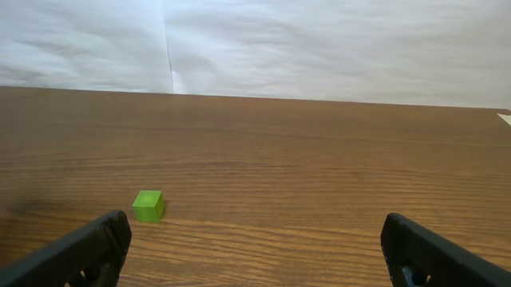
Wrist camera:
<question>Give the distance from the end effector fingertips to the green cube. [m] No need to be exact.</question>
<answer>0.24</answer>
